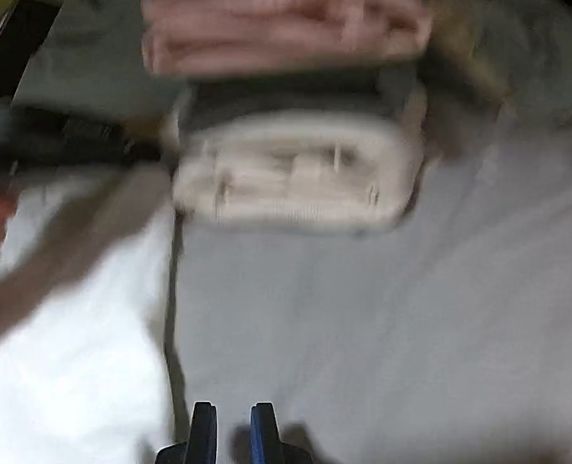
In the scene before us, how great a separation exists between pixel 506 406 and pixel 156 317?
0.159 m

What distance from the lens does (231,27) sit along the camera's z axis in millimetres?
194

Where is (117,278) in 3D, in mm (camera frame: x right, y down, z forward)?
(-93, 24, 201)

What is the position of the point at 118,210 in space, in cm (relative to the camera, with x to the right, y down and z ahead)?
(-11.5, -1.8, 25.6)

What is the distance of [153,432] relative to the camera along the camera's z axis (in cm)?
12.4

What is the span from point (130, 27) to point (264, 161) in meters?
0.489

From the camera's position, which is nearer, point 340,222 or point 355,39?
point 355,39

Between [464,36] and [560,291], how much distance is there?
0.895ft

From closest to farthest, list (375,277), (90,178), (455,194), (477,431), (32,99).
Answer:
1. (477,431)
2. (375,277)
3. (455,194)
4. (90,178)
5. (32,99)

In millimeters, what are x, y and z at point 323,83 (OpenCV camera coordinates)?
(23, -87, 218)

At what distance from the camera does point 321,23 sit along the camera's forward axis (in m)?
0.188

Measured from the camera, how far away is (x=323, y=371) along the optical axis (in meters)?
0.151

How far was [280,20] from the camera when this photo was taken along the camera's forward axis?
0.191 metres

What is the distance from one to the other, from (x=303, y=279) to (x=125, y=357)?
0.093m

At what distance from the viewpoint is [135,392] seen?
0.459 feet

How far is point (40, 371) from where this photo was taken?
0.529 feet

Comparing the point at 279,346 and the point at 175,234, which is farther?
the point at 175,234

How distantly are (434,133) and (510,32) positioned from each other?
218 mm

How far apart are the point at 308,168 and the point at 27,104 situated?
0.509 feet

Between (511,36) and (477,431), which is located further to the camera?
(511,36)

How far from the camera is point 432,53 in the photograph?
35.6 centimetres

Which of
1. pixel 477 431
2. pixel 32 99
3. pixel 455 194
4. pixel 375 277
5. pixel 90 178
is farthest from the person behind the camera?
pixel 32 99

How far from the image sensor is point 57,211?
28.7 centimetres
